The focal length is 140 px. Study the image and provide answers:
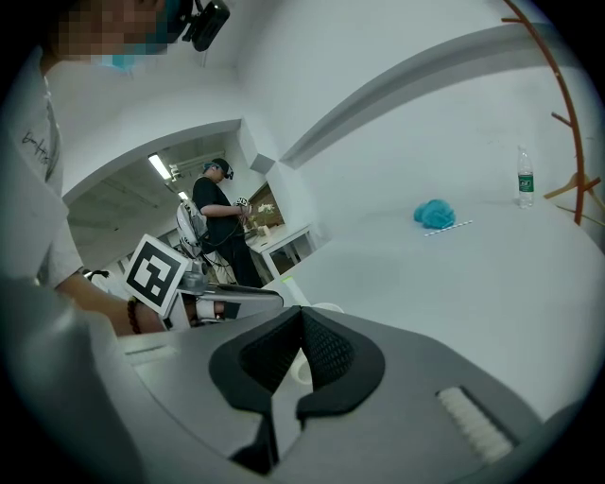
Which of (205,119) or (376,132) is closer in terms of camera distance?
(376,132)

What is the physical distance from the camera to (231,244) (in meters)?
1.142

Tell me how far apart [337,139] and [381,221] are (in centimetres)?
71.8

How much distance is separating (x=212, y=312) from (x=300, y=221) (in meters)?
1.391

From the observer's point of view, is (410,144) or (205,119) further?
(205,119)

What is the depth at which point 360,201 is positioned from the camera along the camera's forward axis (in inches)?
40.91

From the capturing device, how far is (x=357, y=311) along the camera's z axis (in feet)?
0.887

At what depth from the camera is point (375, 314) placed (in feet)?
0.798

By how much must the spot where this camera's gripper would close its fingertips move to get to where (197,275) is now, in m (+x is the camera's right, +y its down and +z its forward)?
(-0.119, -0.009, 0.038)

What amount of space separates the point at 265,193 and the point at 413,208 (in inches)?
84.12

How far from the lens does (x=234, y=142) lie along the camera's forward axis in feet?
7.086

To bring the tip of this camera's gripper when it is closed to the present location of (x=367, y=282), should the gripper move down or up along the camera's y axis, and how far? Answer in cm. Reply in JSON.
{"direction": "down", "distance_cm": 5.8}

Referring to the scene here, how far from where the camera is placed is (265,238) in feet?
4.576

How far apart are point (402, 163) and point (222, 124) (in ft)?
5.511

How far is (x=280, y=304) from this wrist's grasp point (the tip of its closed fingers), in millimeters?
82

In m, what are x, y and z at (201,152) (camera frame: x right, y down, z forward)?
(-2.462, -2.102, 2.736)

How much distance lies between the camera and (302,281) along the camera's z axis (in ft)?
1.551

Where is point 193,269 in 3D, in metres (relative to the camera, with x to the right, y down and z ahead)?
(-0.141, 0.040, 0.155)

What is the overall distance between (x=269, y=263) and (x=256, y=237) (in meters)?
0.615

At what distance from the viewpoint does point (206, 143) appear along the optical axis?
2.497 m

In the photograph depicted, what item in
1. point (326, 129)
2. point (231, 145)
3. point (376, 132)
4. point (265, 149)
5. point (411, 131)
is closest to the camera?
point (411, 131)

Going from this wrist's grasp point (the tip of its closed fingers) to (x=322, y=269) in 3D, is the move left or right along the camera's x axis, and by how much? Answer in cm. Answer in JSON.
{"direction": "right", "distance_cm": 7.6}

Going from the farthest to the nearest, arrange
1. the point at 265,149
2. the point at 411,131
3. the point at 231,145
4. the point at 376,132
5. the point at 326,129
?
the point at 231,145
the point at 265,149
the point at 326,129
the point at 376,132
the point at 411,131

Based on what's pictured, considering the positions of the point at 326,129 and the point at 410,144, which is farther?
the point at 326,129

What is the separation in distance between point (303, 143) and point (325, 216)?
71.7cm

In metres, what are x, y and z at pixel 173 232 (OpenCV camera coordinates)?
(-4.658, -0.248, 4.101)

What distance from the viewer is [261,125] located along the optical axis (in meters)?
1.233
